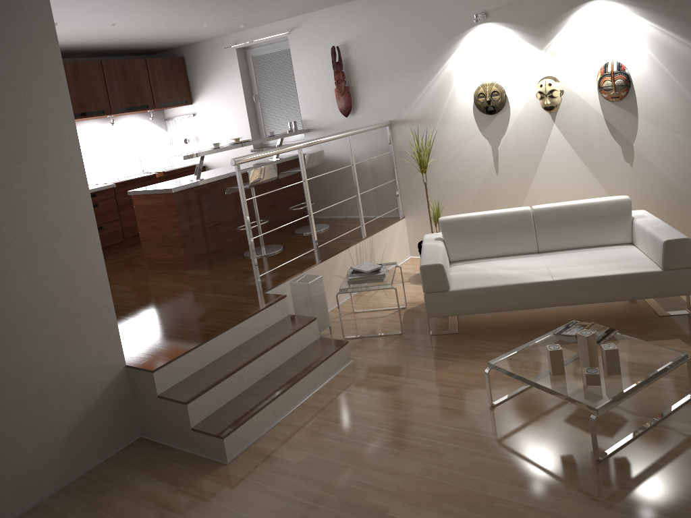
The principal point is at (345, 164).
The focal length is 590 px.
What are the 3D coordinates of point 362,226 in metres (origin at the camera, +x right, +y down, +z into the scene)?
(0.16, 0.60, 5.73)

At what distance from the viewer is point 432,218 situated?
5580 mm

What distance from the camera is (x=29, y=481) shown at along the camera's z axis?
9.95ft

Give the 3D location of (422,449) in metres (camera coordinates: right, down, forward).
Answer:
(0.39, 1.45, 3.00)

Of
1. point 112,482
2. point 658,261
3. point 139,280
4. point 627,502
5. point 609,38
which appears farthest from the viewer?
point 139,280

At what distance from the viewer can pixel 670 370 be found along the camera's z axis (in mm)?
2959

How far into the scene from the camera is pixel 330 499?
2.73 meters

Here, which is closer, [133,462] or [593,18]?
[133,462]

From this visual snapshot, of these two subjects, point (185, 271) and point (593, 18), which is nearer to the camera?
point (593, 18)

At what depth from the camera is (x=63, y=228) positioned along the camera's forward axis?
327cm

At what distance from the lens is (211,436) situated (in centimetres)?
318

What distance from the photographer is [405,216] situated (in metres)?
6.36

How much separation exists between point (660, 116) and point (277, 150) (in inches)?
123

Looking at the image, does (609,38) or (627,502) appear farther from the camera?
(609,38)

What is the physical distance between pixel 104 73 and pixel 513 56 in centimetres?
456

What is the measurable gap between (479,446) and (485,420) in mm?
235

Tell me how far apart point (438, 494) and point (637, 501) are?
82 cm

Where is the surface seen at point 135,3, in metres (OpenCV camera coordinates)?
(-1.65, -1.27, 4.64)

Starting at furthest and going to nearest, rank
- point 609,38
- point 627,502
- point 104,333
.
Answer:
point 609,38 → point 104,333 → point 627,502

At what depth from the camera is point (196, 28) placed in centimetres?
643

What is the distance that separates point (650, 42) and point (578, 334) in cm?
283

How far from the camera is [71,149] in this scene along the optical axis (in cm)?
333

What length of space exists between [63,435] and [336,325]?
2.18m
